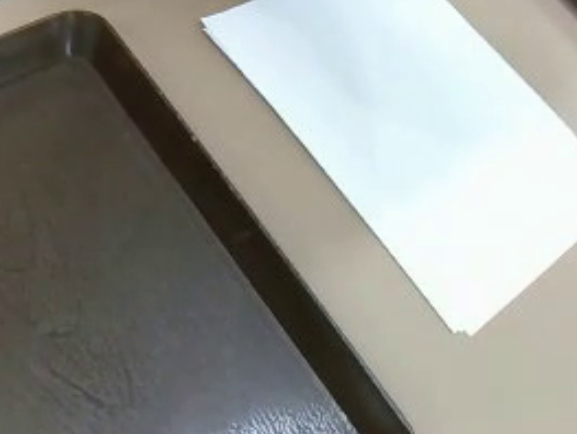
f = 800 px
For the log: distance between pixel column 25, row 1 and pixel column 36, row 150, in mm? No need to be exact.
approximately 142 millimetres

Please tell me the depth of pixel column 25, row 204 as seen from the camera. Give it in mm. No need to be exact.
approximately 478 millimetres

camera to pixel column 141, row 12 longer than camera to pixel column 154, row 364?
yes

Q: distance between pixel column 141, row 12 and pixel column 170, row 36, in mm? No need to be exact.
approximately 32 millimetres

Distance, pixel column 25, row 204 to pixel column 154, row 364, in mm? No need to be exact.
approximately 132 millimetres

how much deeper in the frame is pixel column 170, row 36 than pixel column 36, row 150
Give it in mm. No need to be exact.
approximately 78 millimetres

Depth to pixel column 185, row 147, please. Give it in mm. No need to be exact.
approximately 505 millimetres

